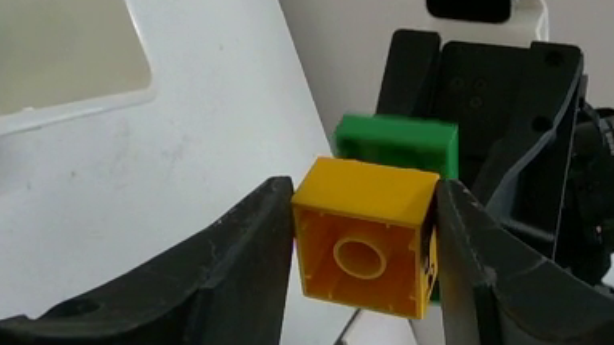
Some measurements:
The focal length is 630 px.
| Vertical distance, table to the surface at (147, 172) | 0 mm |
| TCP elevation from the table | 231 mm |
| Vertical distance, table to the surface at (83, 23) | 68 mm |
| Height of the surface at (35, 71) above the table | 33 mm |
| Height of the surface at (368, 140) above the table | 224 mm |
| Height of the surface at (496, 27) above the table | 259 mm |
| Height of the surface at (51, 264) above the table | 0 mm |
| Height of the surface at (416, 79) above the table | 225 mm |
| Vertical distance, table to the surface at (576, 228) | 264 mm |
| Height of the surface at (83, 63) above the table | 60 mm |
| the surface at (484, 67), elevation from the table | 251 mm |
